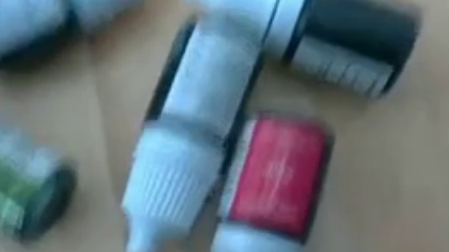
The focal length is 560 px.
Depth reading at the white-and-dark bottle at 190,130? In centimetres, please. A rough figure will do. Say it as you would aloud. eleven centimetres
Is point 374,215 nearer than 30 centimetres to the camera or not? yes
which one is more distant point 180,157 or point 283,81 point 283,81
I'd like the distance from the camera to point 347,114. In centimetres, please. A rough figure will do. Say it as you would aloud. twelve centimetres
